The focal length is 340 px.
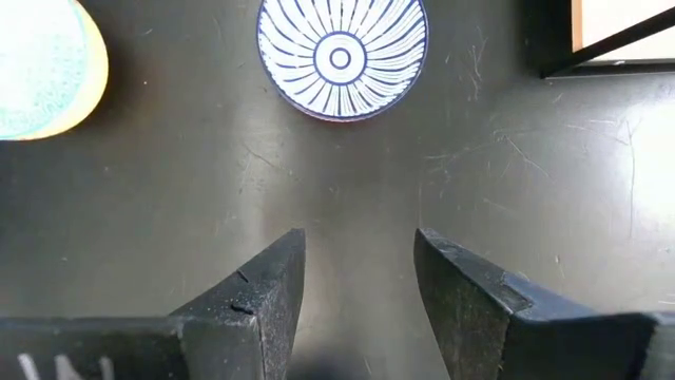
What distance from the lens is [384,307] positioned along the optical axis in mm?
303

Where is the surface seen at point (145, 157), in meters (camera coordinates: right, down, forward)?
(-0.158, -0.027, 0.286)

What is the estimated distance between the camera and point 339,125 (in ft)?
0.968

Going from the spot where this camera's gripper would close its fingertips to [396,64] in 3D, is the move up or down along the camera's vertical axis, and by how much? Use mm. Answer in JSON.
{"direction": "up", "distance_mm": 117}

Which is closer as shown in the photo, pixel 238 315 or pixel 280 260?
pixel 238 315

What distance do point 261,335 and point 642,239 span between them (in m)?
0.396

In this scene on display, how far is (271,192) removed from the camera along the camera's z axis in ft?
0.963

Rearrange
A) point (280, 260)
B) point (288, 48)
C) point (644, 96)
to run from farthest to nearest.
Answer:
point (644, 96) → point (288, 48) → point (280, 260)

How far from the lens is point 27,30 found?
25.5 cm

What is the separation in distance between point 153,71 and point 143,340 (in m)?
0.304

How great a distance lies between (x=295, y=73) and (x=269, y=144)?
62 millimetres

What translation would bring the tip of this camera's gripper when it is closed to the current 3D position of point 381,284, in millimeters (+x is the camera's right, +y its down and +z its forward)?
(31, 65, 193)

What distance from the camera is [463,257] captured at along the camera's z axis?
0.271 ft

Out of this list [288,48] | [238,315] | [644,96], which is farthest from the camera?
[644,96]

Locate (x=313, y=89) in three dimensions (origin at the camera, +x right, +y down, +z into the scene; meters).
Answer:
(-0.016, -0.083, 0.282)

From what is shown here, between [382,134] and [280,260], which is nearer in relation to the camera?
[280,260]

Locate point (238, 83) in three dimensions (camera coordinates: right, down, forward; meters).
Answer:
(-0.080, -0.089, 0.288)

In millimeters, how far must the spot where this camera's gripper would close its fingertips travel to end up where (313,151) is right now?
194

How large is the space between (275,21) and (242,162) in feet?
0.372

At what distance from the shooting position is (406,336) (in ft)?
1.003

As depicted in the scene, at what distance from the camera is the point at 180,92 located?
0.286m

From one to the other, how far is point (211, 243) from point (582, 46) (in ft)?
1.101

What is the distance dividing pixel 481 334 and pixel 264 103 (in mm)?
260

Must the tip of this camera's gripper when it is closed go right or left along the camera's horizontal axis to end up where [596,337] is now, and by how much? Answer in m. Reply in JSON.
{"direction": "right", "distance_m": 0.022}

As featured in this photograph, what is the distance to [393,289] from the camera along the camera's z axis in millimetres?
303

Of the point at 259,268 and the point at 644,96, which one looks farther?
the point at 644,96

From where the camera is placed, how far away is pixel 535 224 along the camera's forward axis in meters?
0.309
